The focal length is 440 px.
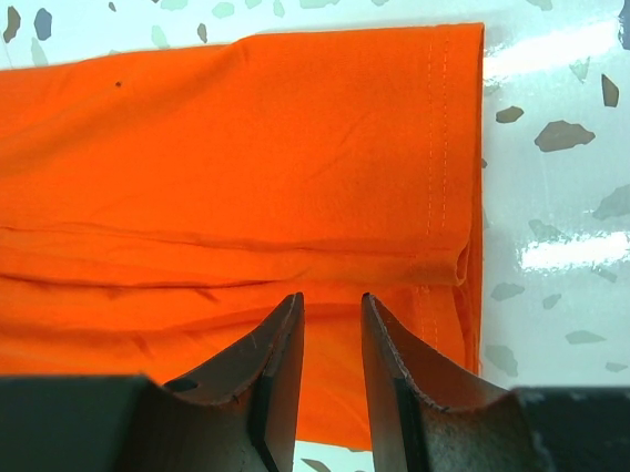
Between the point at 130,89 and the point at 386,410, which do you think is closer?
the point at 386,410

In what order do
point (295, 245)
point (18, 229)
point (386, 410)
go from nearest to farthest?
point (386, 410), point (295, 245), point (18, 229)

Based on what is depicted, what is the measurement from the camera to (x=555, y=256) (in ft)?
0.59

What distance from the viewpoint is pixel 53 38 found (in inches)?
9.48

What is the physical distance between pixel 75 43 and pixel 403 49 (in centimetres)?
17.4

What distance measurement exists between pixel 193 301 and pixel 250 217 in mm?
58

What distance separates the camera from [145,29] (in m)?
0.22

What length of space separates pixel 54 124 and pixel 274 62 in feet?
0.43

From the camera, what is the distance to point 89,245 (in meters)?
0.26

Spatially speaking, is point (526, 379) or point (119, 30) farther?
point (119, 30)

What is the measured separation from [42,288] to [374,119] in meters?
0.23

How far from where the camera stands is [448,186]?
7.14 inches

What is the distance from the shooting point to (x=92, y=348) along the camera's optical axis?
10.36 inches

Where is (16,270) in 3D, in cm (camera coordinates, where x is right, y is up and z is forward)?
(-18.7, -2.2, 27.8)

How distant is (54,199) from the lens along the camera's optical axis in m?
0.26

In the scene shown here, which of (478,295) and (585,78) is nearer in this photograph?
(585,78)

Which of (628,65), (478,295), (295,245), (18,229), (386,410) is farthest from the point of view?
(18,229)

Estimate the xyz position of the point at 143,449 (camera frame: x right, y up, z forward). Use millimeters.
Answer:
(-14, -17, 35)

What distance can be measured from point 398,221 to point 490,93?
6.4cm

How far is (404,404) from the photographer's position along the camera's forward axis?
61mm

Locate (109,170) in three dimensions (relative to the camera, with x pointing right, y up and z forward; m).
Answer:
(-0.110, 0.035, 0.239)

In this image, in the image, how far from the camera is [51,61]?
0.803ft

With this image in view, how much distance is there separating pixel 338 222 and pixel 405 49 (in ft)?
0.26
